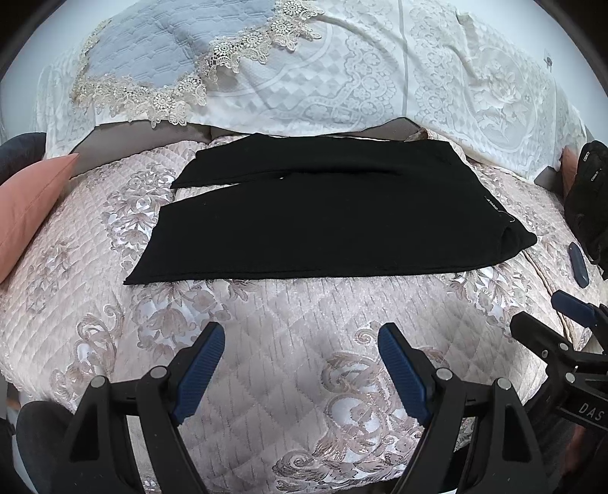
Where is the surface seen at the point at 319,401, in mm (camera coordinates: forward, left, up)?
(148, -14, -101)

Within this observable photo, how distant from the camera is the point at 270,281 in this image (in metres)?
0.216

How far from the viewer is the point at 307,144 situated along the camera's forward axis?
41.6 centimetres

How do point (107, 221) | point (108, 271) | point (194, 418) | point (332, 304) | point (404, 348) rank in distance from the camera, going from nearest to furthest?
1. point (404, 348)
2. point (194, 418)
3. point (332, 304)
4. point (108, 271)
5. point (107, 221)

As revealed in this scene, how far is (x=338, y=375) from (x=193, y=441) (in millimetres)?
124

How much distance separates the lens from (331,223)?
0.265 m

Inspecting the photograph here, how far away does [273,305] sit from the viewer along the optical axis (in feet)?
0.655

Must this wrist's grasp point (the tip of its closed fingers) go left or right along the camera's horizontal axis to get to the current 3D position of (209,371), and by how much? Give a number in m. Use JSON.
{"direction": "left", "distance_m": 0.040}

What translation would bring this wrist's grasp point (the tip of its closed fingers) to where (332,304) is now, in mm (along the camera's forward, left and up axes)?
(71, -28, -3)

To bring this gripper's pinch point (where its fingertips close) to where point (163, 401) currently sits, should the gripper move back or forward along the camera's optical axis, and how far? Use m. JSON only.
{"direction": "back", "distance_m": 0.074}

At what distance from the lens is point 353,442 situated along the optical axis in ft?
0.422

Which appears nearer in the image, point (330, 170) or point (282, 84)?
point (330, 170)

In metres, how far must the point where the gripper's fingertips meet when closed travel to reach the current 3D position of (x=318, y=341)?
0.058

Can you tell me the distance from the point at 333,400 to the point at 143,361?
16.4cm

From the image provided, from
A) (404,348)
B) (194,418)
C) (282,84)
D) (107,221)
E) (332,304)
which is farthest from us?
(282,84)

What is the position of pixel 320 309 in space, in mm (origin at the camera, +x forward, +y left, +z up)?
(198, -17, -41)

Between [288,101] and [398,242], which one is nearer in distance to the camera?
[398,242]

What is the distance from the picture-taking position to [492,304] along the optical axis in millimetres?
197

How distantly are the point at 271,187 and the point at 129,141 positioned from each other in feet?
1.518

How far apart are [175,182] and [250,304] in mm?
304

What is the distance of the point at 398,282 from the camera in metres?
0.218

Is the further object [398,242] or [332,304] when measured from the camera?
[398,242]

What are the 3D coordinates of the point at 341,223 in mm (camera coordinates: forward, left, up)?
(263, -47, 44)

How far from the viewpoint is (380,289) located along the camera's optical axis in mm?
213

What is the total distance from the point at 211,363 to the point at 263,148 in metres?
0.406

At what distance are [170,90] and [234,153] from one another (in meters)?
0.264

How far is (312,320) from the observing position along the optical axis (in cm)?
19.1
